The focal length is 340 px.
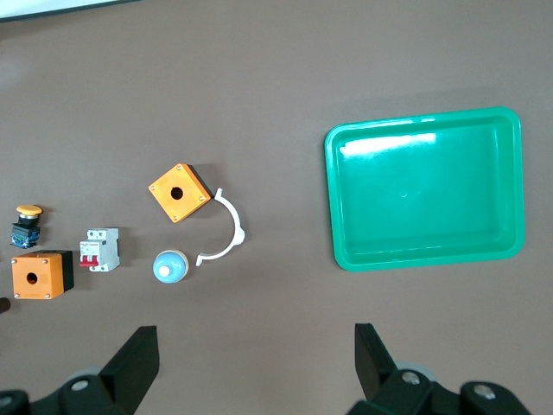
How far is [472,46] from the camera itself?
22.75 inches

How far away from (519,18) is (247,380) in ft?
2.71

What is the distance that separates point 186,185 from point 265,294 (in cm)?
25.5

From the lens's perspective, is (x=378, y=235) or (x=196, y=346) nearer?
(x=378, y=235)

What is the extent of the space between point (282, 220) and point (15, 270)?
495 mm

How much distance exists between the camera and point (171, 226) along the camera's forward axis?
2.112 ft

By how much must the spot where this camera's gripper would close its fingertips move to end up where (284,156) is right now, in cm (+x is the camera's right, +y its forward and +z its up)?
(2.2, 45.3, 15.7)

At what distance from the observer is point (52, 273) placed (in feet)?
1.98

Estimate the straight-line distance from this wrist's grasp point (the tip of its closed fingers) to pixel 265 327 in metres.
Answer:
0.52

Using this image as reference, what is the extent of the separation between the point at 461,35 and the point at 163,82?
538 mm

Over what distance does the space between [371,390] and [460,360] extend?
641 millimetres

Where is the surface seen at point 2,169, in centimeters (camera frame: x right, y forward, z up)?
(-54.4, 65.2, 7.7)

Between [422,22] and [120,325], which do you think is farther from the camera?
[120,325]

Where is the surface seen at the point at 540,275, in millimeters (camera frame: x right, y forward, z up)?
(481, 608, -122)

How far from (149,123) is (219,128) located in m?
0.13

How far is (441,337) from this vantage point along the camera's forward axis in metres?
0.63

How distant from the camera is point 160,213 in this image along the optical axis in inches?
25.28

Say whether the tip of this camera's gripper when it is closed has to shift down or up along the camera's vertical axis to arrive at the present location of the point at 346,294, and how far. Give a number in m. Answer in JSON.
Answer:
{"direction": "down", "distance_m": 0.103}

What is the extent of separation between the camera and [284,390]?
0.66m

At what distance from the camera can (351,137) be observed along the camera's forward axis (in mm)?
601

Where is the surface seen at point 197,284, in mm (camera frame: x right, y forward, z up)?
(-158, 651, -148)

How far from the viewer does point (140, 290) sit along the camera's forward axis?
0.66m

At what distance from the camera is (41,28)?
2.038ft

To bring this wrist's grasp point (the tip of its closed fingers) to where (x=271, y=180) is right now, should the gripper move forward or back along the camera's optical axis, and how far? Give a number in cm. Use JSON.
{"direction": "forward", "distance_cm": 45.9}

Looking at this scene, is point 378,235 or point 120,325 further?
point 120,325
